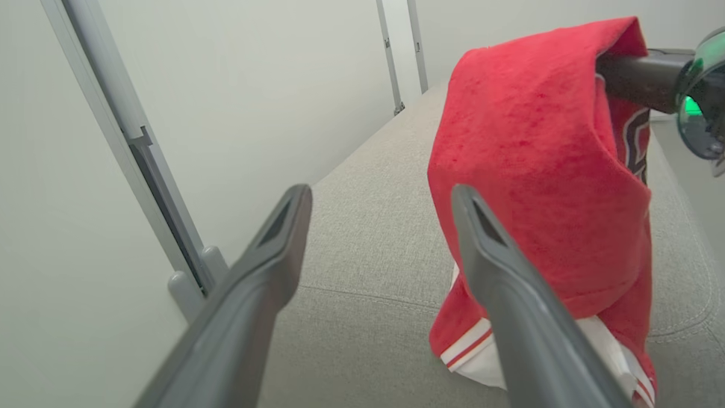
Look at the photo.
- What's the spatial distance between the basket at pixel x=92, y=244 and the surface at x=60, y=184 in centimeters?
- I can't tell, because I don't see any basket.
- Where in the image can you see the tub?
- I can't tell, because I don't see any tub.
